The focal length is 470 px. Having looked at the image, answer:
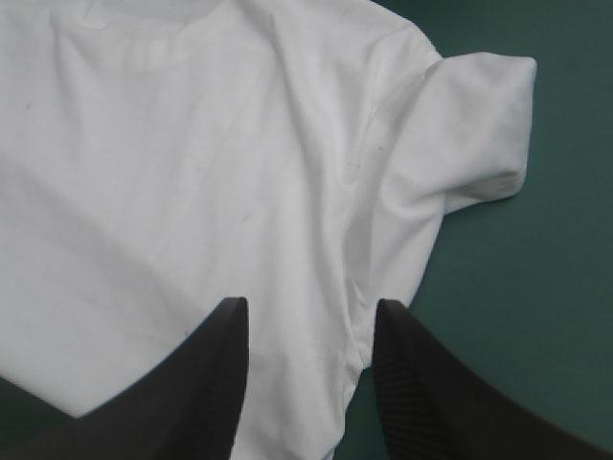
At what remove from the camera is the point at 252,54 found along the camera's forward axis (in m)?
0.36

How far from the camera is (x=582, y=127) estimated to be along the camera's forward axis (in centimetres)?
30.1

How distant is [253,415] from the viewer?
277 millimetres

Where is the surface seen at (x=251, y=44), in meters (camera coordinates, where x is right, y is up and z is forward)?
(-0.041, 0.123, 0.359)

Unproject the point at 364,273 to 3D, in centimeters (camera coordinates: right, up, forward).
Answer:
(3.5, -3.9, 27.8)

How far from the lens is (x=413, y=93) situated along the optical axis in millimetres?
311

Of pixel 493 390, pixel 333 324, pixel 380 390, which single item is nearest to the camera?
pixel 493 390

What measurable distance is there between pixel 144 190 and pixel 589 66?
31.2 centimetres

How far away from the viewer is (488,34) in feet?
1.09

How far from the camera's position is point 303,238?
0.30 m

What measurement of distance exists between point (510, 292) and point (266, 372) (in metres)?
0.15

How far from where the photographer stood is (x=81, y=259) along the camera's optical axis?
32.8 centimetres

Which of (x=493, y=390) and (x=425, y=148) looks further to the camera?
(x=425, y=148)

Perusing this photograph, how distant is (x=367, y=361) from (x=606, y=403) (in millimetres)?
126

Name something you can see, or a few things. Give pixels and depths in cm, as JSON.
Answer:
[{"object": "sleeve", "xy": [479, 126], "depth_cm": 27.3}]

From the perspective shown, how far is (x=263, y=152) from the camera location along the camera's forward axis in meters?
0.33

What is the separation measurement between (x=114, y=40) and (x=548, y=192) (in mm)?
338

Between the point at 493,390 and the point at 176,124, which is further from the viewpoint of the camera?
the point at 176,124
